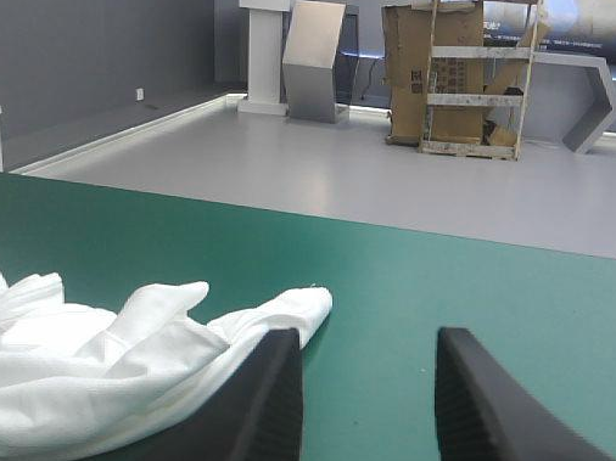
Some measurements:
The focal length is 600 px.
the fabric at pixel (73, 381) approach depth from the gripper tips (millimetres) = 180
the fabric side-to-side offset from the fingertips (millimetres; use signs: + is left) = +162
